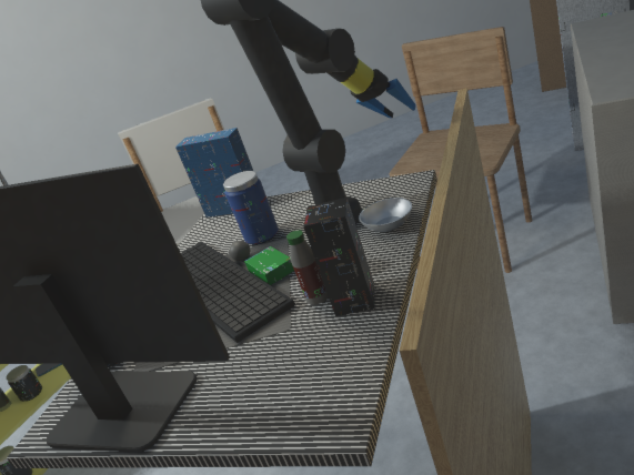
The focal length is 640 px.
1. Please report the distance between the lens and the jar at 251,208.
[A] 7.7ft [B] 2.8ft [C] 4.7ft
C
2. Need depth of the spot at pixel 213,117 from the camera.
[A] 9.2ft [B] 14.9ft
A
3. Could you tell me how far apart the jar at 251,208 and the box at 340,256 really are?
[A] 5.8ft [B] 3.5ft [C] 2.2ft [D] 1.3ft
D
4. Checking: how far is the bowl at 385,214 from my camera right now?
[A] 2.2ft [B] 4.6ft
B
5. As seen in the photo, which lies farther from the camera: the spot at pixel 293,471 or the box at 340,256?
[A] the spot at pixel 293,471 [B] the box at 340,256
A
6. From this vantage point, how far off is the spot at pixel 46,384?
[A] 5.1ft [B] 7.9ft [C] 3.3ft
B
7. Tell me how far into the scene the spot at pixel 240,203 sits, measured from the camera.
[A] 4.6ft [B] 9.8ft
A
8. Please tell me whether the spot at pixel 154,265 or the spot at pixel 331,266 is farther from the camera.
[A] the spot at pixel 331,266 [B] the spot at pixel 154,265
A
